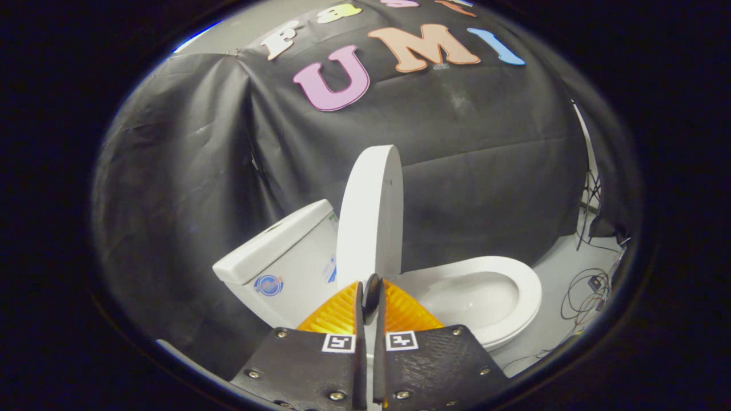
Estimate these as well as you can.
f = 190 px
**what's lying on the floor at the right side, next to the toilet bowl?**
There are some dark cables lying on the floor to the right of the toilet bowl.

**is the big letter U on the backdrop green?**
No, the big letter U is pinkish purple.

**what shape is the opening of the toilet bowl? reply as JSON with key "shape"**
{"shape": "oval"}

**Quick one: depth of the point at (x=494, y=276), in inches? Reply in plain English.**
The distance from the camera to the point at (x=494, y=276) comes out to 14.6 inches.

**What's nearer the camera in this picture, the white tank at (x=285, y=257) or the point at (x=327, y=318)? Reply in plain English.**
Between the white tank at (x=285, y=257) and the point at (x=327, y=318), the one closer to the camera is the point at (x=327, y=318).

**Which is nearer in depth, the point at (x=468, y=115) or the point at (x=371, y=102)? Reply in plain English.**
Between the point at (x=468, y=115) and the point at (x=371, y=102), the one closer to the camera is the point at (x=468, y=115).

